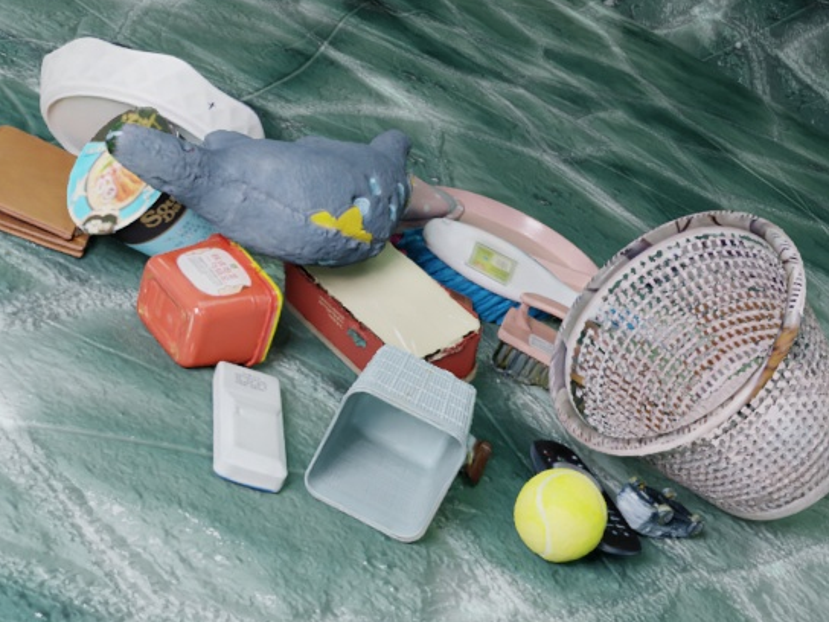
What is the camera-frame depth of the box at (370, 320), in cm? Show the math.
Edges: (286, 304), (477, 316)
Real size parallel to the image plane: about 15.5 cm
Size in pixels = sqrt((477 - 286)^2 + (316 - 304)^2) = 191 px
Focal length: about 1400 px
Depth = focal length * real size / size in pixels = 1400 * 15.5 / 191 = 113.6 cm
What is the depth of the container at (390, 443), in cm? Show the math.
Edges: (435, 366), (354, 518)
Real size parallel to the image plane: about 12.1 cm
Size in pixels = sqrt((435 - 354)^2 + (518 - 366)^2) = 172 px
Depth = focal length * real size / size in pixels = 1400 * 12.1 / 172 = 98.5 cm
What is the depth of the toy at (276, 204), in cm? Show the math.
Edges: (109, 148), (408, 155)
Real size parallel to the image plane: about 22.8 cm
Size in pixels = sqrt((408 - 109)^2 + (155 - 148)^2) = 299 px
Depth = focal length * real size / size in pixels = 1400 * 22.8 / 299 = 106.8 cm
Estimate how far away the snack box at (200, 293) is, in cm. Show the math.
Edges: (136, 302), (282, 302)
Real size parallel to the image plane: about 10.8 cm
Size in pixels = 282 - 136 = 146 px
Depth = focal length * real size / size in pixels = 1400 * 10.8 / 146 = 103.6 cm
